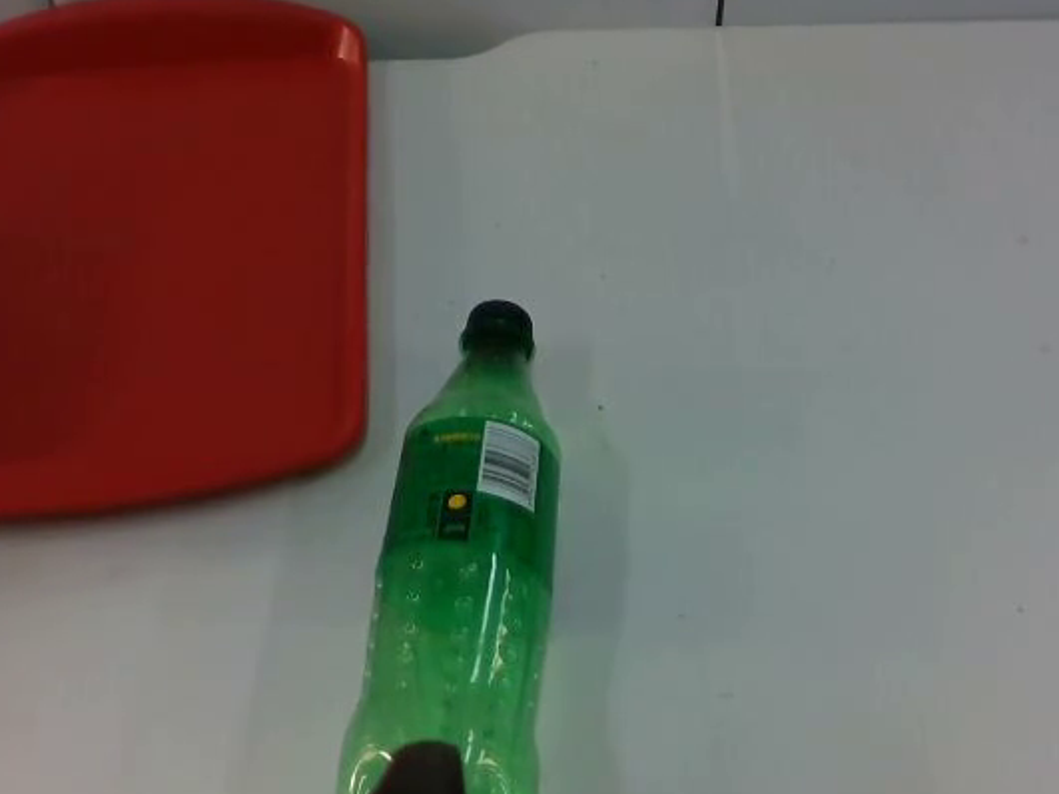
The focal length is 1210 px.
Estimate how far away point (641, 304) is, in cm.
57.2
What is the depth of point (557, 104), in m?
0.677
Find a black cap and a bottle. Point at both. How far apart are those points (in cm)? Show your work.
Black cap: pixel (499, 322), depth ~ 50.8 cm
Bottle: pixel (467, 555), depth ~ 40.9 cm
Offset in the image plane ~ 9.3 cm
Depth offset = 50.8 - 40.9 = 9.9 cm
Distance = sqrt(offset in the image plane**2 + depth offset**2) = sqrt(9.3**2 + 9.9**2) = 13.6 cm
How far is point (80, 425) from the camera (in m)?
0.531
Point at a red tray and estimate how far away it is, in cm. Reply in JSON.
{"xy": [122, 178], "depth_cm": 64.4}
